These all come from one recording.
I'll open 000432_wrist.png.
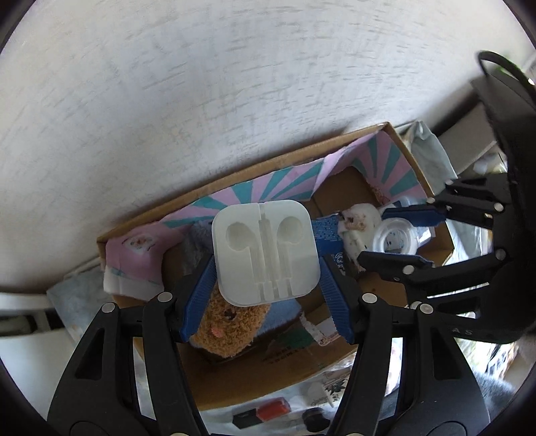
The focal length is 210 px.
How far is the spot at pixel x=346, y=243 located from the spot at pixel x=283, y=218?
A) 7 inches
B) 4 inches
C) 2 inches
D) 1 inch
B
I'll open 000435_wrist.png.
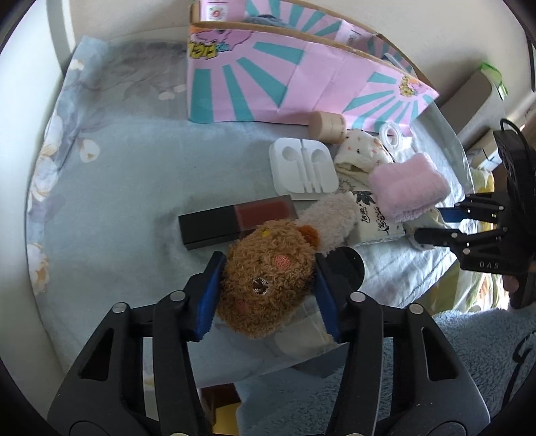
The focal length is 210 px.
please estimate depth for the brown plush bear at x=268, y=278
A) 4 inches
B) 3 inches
A
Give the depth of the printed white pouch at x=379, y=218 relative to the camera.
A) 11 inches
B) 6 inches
B
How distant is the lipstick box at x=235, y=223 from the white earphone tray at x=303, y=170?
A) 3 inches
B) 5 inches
A
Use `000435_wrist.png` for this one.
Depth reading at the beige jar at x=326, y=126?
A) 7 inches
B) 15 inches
A
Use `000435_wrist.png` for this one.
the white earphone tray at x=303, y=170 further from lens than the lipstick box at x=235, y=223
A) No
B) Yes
B
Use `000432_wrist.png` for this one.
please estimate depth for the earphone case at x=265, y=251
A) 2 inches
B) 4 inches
B
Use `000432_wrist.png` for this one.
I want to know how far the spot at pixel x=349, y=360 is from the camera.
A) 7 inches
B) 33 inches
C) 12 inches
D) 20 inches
A
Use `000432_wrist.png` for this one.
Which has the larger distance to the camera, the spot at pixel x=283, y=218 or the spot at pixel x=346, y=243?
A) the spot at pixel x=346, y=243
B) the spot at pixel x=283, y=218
A
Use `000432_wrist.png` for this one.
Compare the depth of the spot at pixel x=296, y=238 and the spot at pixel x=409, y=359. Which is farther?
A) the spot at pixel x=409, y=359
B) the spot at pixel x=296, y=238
B
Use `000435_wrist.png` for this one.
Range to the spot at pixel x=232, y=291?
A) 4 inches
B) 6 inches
A
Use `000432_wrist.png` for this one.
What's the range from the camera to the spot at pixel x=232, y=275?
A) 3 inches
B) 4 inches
B
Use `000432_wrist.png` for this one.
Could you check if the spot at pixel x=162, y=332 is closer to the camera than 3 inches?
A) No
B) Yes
B
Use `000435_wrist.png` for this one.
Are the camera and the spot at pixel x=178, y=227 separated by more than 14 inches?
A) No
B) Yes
A
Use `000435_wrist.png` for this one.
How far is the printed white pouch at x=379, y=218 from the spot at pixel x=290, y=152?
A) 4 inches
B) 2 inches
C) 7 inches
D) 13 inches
A
